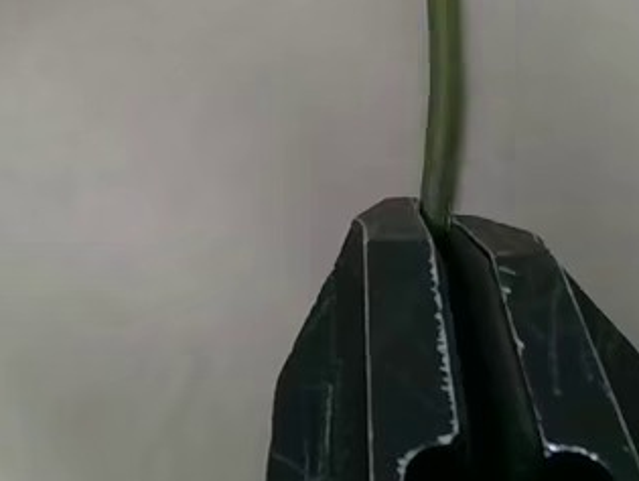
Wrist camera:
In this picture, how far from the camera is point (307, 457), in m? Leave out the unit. 0.062
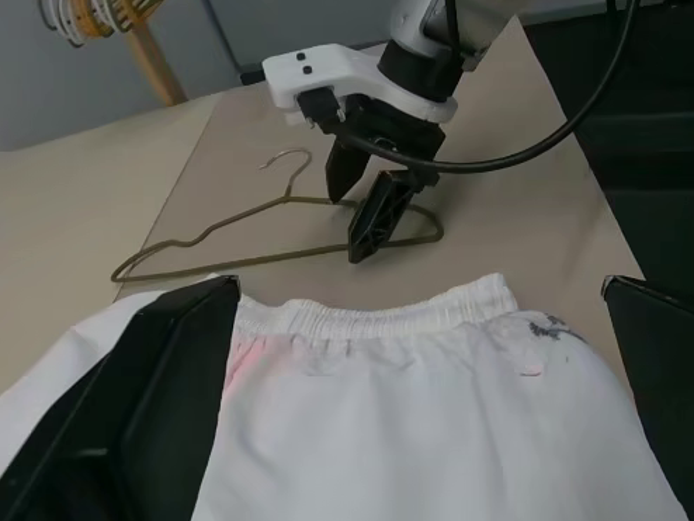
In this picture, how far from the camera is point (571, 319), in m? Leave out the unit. 0.287
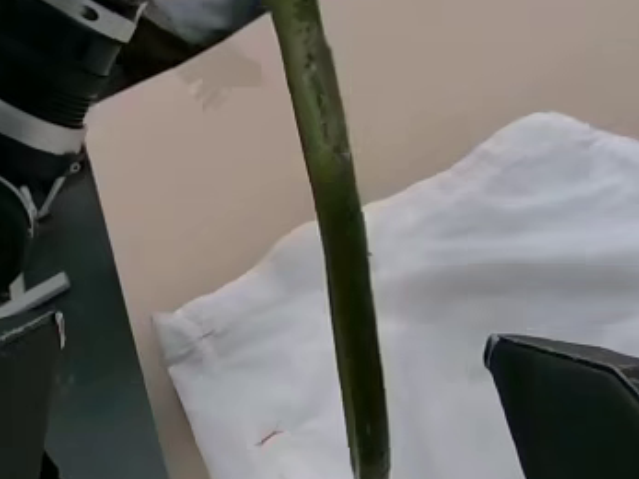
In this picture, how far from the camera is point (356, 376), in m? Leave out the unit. 0.092
